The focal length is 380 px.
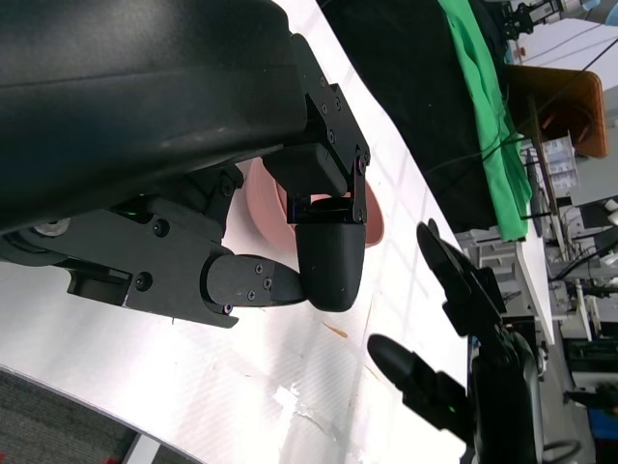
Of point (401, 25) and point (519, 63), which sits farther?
point (519, 63)

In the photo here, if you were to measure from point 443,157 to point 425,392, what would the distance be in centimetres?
78.7

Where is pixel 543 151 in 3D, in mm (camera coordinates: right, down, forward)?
(589, -208, 978)

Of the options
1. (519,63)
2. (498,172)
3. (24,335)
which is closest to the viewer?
(24,335)

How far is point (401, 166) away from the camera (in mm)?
630

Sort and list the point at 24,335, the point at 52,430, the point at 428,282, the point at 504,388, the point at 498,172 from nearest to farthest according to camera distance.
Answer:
the point at 24,335
the point at 504,388
the point at 428,282
the point at 52,430
the point at 498,172

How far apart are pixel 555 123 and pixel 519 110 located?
10.6cm

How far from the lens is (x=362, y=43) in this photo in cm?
74.7

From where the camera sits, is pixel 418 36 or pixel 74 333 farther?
pixel 418 36

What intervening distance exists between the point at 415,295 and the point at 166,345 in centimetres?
41.9

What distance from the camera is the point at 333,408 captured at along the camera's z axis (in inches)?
14.64

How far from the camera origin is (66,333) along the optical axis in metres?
0.202

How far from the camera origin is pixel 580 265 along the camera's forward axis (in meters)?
2.486

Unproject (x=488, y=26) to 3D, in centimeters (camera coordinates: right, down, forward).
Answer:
(47.7, -56.4, 104.1)

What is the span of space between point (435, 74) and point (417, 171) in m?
0.243

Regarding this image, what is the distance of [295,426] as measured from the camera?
0.326 m

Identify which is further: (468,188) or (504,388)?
(468,188)

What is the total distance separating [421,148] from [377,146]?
1.418 feet

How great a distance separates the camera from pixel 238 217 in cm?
31.4

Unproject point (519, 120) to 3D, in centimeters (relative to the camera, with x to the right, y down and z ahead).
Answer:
(59.6, -32.4, 110.2)

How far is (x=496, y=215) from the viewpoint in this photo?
1055 millimetres

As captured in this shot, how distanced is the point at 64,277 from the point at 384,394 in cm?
37.1

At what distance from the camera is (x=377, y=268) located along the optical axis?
498mm
